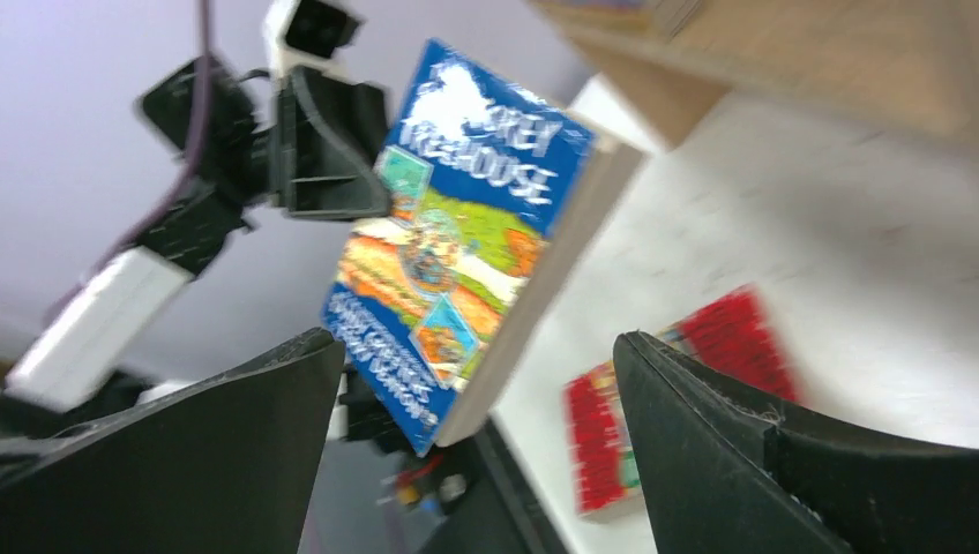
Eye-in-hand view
find the forward offset of the blue book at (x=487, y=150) from the fingertips along the tool axis
Answer in mm. Tell me briefly.
125 millimetres along the approach axis.
How far sideways must you move the gripper to be aligned with the blue book, in mm? Tell me briefly.
About 4 millimetres right, I think.
